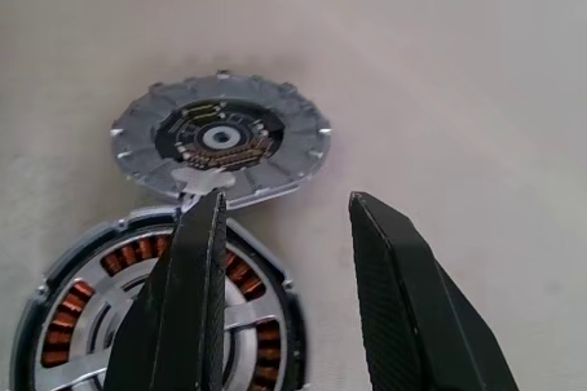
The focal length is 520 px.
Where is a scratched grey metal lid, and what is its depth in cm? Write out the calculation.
Location: (242, 134)
Endpoints: (115, 125), (326, 152)
Size in the image = √((326 - 115)² + (152 - 125)²) = 213 px
True size ≈ 8.9 cm
Distance = focal length · true size / size in the image = 520 · 8.9 / 213 = 21.7 cm
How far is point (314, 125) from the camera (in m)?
0.217
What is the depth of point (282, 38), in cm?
27.2
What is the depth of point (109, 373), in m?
0.061
